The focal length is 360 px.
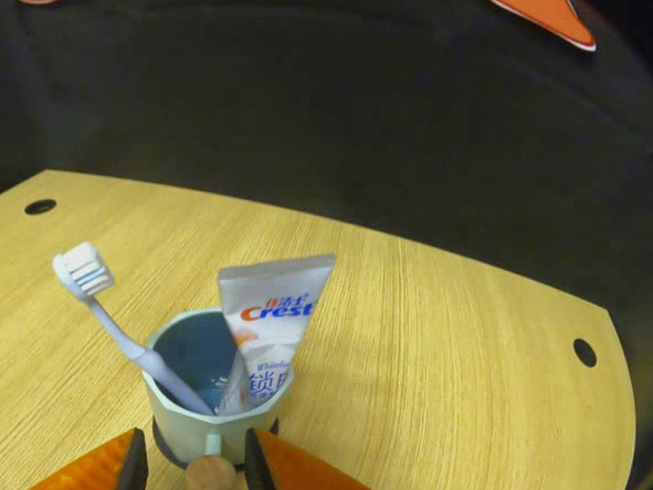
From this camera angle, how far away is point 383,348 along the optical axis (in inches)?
11.33

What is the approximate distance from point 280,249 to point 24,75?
46.6 centimetres

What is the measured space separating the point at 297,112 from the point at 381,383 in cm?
29.8

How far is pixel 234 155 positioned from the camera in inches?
15.91

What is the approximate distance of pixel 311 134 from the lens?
36.8 cm

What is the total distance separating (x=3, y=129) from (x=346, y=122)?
1.714 ft

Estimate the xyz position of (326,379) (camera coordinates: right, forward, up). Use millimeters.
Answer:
(6, 248, -111)

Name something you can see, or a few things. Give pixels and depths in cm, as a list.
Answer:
- desktop (451, 376): 27.8 cm

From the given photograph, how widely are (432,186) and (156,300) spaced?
0.317m

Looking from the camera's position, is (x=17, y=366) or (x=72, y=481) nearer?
(x=72, y=481)

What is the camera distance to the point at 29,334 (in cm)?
20.1

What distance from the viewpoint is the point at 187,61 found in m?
0.322

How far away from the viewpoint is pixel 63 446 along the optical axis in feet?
0.462

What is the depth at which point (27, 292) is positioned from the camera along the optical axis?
0.236 meters

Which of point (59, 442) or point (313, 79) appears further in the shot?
point (313, 79)

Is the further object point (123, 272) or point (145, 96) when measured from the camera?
point (145, 96)

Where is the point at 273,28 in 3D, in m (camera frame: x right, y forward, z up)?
(-0.025, 0.289, 0.242)

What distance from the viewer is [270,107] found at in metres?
0.354
